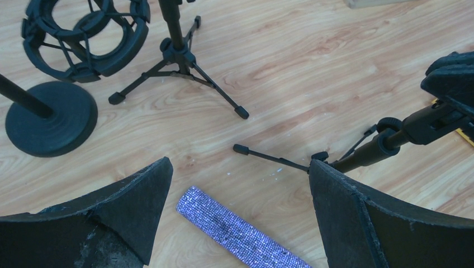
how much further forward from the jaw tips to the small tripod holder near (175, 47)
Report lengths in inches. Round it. 8 inches
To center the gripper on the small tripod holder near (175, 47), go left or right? left
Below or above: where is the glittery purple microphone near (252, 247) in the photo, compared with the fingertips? below
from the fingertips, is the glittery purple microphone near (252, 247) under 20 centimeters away yes
